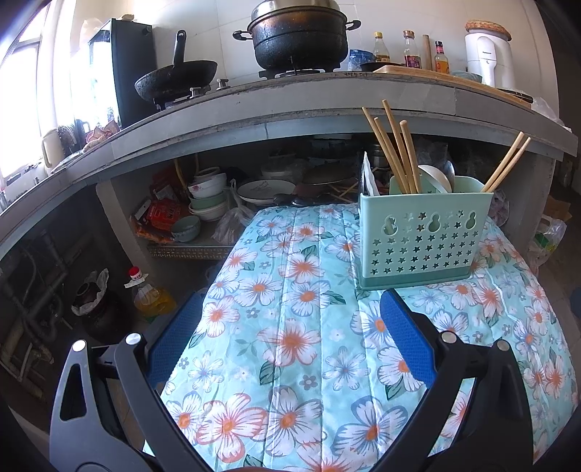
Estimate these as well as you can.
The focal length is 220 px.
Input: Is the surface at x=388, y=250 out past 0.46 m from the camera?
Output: No.
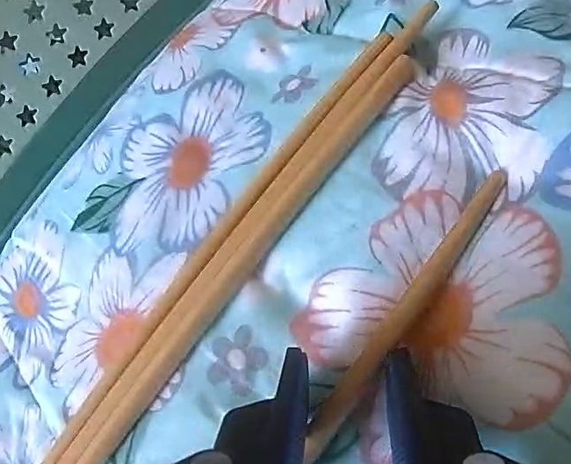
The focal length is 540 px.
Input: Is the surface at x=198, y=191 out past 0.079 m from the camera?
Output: Yes.
